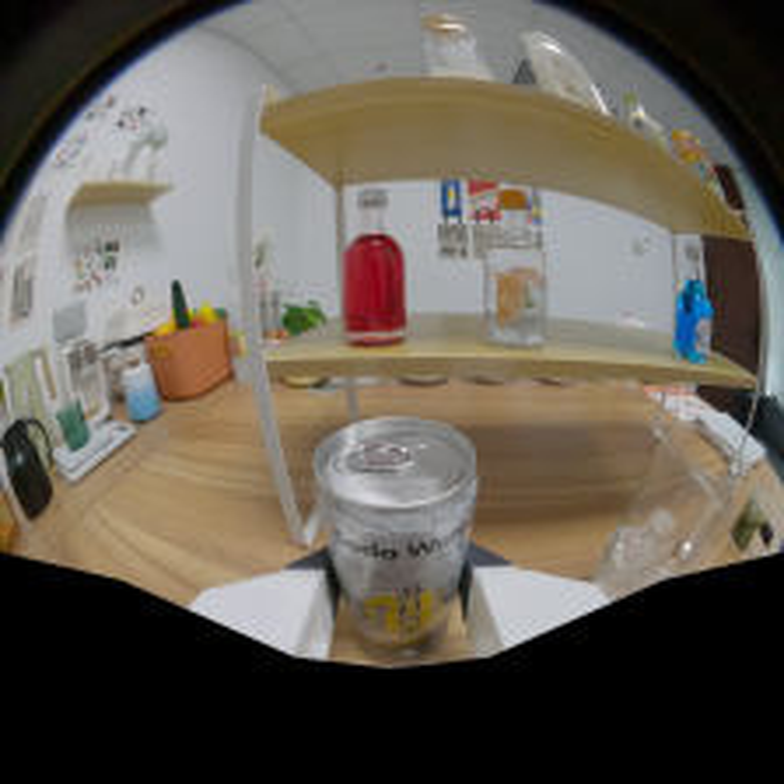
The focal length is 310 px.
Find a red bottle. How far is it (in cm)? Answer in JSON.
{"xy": [372, 264], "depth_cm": 16.2}
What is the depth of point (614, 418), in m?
0.405
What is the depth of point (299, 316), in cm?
131.2
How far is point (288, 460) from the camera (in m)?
0.353
